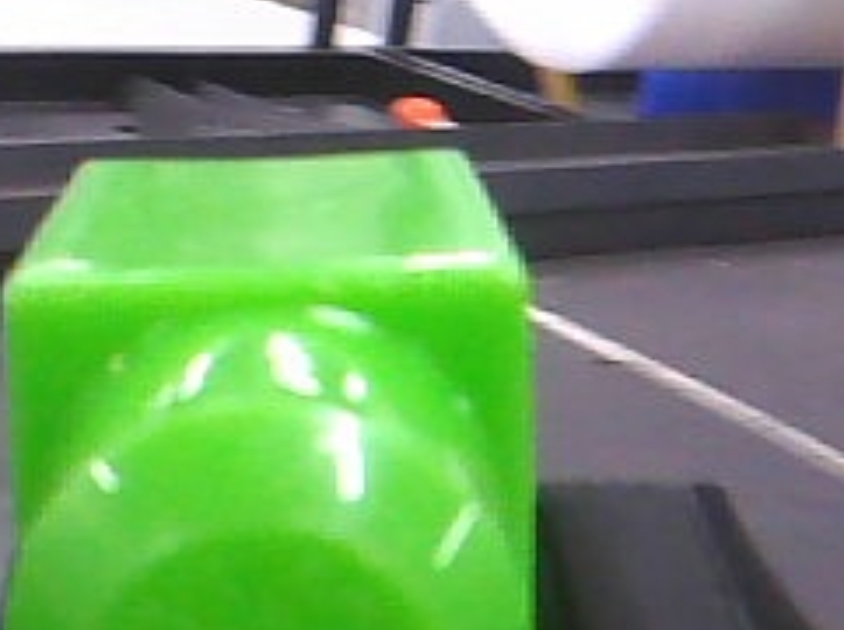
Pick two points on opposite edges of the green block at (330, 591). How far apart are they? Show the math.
Real size: about 3.1 cm
Edges: (4, 609), (535, 580)
Apparent size = sqrt((535 - 4)^2 + (609 - 580)^2) = 532 px
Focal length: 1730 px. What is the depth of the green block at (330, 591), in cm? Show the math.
Distance = focal length * real size / apparent size = 1730 * 3.1 / 532 = 10.1 cm
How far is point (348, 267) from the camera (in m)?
0.110
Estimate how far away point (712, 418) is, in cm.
106.9
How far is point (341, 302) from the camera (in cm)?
10.7
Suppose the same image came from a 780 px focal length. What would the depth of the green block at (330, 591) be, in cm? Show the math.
Distance = focal length * real size / apparent size = 780 * 3.1 / 532 = 4.5 cm
